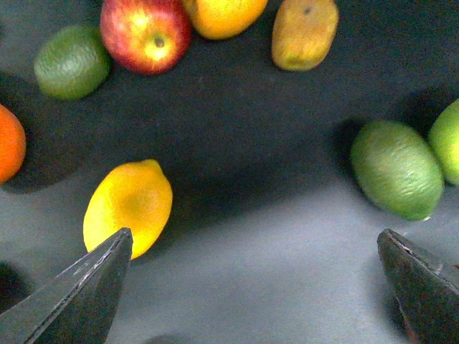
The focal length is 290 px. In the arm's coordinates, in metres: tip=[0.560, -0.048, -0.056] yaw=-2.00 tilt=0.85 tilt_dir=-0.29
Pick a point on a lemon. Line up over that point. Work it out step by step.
Lemon: pixel (130, 206)
Spot straight below the gripper: (264, 257)
Error right in the image ≈ -0.098 m
Error up in the image ≈ 0.033 m
Image right, in the arm's axes = (cos(yaw), sin(yaw)) = (cos(-2.00), sin(-2.00)) = (-0.416, -0.909)
Image up, in the arm's axes = (-sin(yaw), cos(yaw)) = (0.909, -0.416)
Move = error right × image right + error up × image up = -0.098 × (-0.416, -0.909) + 0.033 × (0.909, -0.416) = (0.071, 0.075) m
Goal = tip + move = (0.560, -0.048) + (0.071, 0.075) = (0.631, 0.027) m
Length of the move = √(0.071² + 0.075²) = 0.103 m
Already lined up (within 0.02 m)? 0.103 ≥ 0.02, so no
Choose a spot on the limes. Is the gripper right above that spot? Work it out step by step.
Limes: pixel (396, 168)
Spot straight below the gripper: (264, 257)
Error right in the image ≈ 0.099 m
Error up in the image ≈ 0.063 m
Image right, in the arm's axes = (cos(yaw), sin(yaw)) = (cos(-2.00), sin(-2.00)) = (-0.416, -0.909)
Image up, in the arm's axes = (-sin(yaw), cos(yaw)) = (0.909, -0.416)
Move = error right × image right + error up × image up = 0.099 × (-0.416, -0.909) + 0.063 × (0.909, -0.416) = (0.016, -0.116) m
Goal = tip + move = (0.560, -0.048) + (0.016, -0.116) = (0.576, -0.164) m
Length of the move = √(0.016² + (-0.116)²) = 0.117 m
Lined up (within 0.02 m)? 0.117 ≥ 0.02, so no
